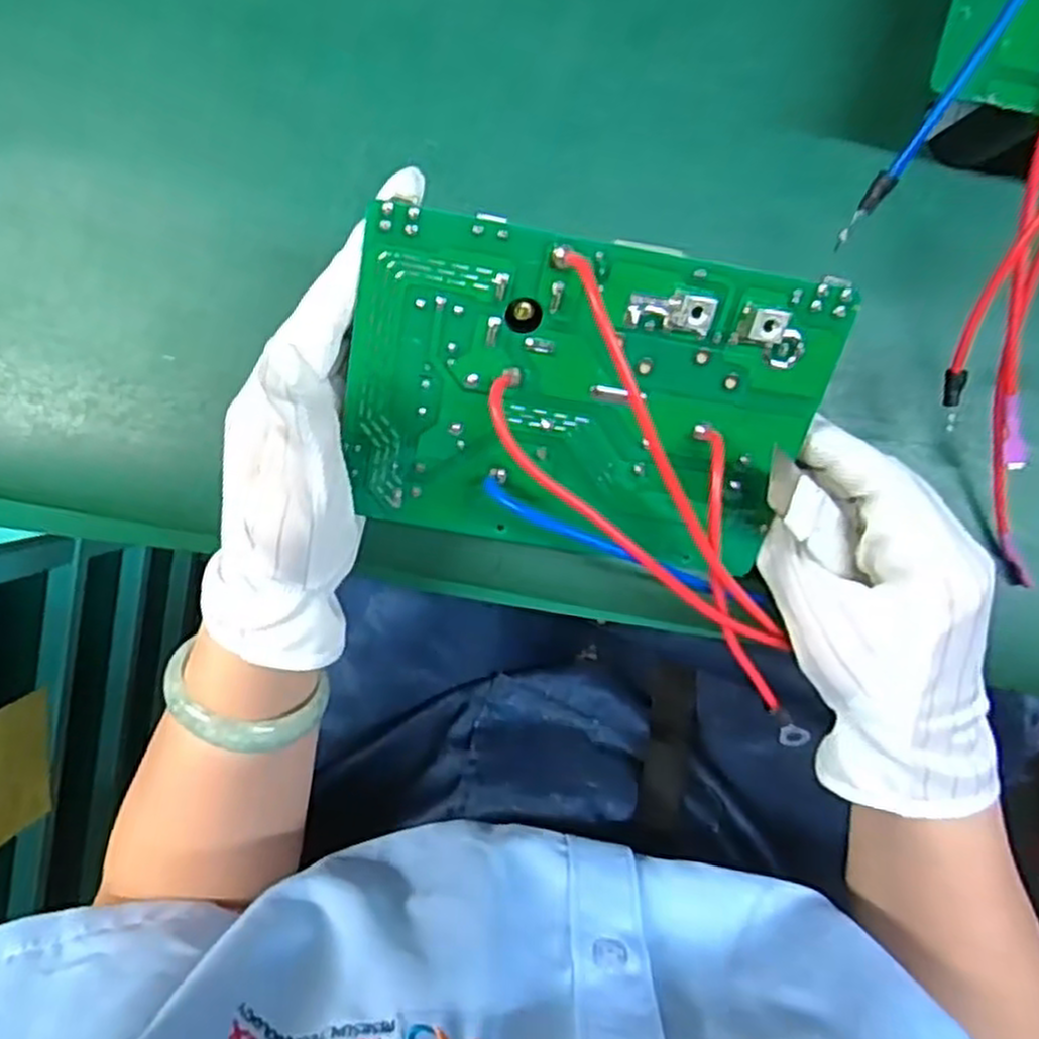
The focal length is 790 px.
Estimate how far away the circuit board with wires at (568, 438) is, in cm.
27.9
